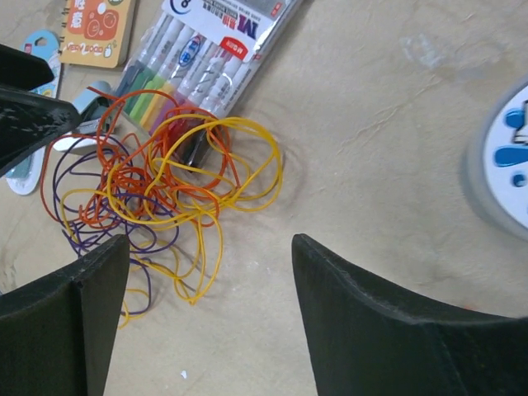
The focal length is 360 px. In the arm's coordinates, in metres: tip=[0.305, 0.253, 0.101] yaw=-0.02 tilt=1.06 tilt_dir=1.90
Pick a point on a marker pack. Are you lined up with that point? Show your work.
Marker pack: pixel (208, 41)
Spot straight below the gripper: (287, 235)
Gap right in the picture ≈ -0.047 m
Gap up in the picture ≈ 0.131 m
Picture right, in the arm's axes = (cos(yaw), sin(yaw)) = (cos(-0.02), sin(-0.02)) = (1.000, -0.020)
Picture up, in the arm's axes = (-sin(yaw), cos(yaw)) = (0.020, 1.000)
Move = gap right × picture right + gap up × picture up = -0.047 × (1.000, -0.020) + 0.131 × (0.020, 1.000) = (-0.044, 0.132) m
New position = tip + move = (0.305, 0.253) + (-0.044, 0.132) = (0.261, 0.385) m
Length of the move = √((-0.044)² + 0.132²) = 0.139 m
Lined up (within 0.02 m)? 0.139 ≥ 0.02, so no
